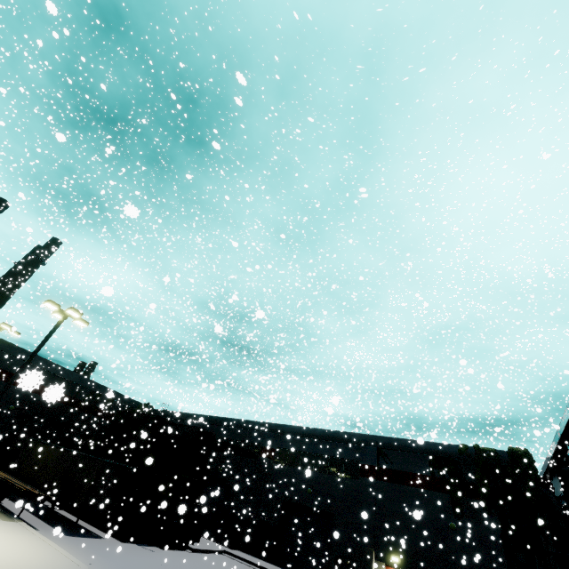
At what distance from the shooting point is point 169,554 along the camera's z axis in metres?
19.4

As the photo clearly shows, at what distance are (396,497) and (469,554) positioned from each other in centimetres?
523

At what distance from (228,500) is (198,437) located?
769 centimetres

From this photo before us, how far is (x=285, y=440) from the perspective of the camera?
3020 cm

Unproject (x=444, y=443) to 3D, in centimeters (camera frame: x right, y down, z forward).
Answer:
(742, 734, 1316)

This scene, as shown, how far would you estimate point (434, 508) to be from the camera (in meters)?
21.4

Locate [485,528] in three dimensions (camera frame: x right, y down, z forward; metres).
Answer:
(13.85, 16.78, 19.56)

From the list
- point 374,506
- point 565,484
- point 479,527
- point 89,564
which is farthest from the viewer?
point 565,484

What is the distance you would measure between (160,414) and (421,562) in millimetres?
34929

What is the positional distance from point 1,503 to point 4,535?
10063 mm

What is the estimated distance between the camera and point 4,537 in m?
13.2

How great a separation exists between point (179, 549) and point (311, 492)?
1136 centimetres

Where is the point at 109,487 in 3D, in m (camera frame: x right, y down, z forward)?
(-11.90, 13.83, 19.38)

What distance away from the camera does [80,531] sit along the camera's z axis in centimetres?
1888

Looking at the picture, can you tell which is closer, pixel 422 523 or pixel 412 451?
pixel 422 523

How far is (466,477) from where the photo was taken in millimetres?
21641

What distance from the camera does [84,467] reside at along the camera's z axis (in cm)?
2003

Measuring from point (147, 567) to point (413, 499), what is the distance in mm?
18954

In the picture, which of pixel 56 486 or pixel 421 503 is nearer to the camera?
pixel 56 486

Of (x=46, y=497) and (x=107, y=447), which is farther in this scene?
(x=107, y=447)

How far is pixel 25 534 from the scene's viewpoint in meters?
14.4

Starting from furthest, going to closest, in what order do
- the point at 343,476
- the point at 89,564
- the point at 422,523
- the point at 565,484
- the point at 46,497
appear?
the point at 565,484, the point at 343,476, the point at 422,523, the point at 46,497, the point at 89,564

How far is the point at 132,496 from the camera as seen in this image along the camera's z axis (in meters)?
20.9
